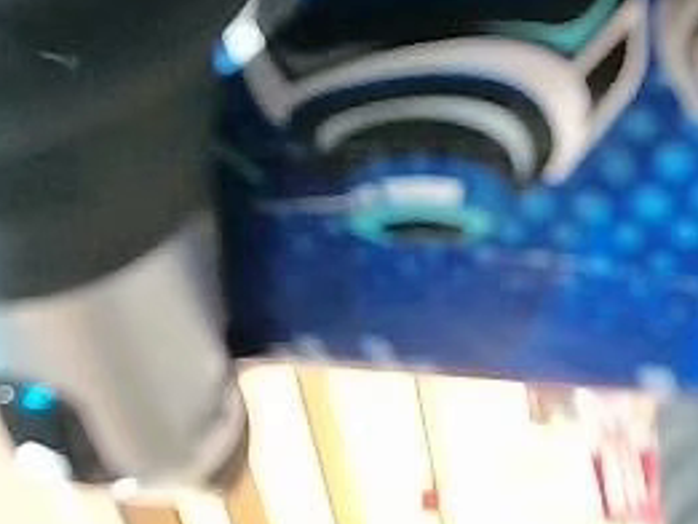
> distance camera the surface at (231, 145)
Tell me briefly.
About 8.4 cm.
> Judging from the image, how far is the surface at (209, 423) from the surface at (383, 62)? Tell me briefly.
Best guess: 4.4 cm.
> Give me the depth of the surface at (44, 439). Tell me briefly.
Somewhere near 8.9 cm.
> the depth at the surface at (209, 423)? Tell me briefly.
The camera is 9.3 cm from the surface at (209, 423).
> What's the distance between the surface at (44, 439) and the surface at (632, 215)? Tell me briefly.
Straight line: 6.3 cm.
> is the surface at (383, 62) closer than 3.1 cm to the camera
no
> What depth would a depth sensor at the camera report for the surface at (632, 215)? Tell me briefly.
7.8 cm or so.
